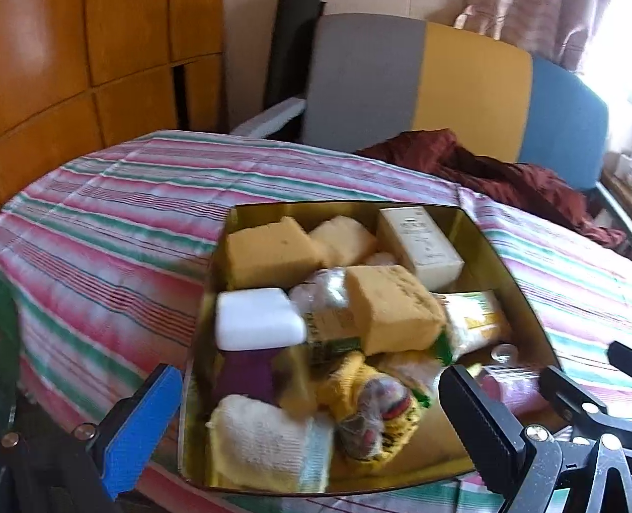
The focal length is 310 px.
Question: Tell me how far into the scene the white bar at (255, 318) sits, measured from the camera.
Answer: ~8.0 inches.

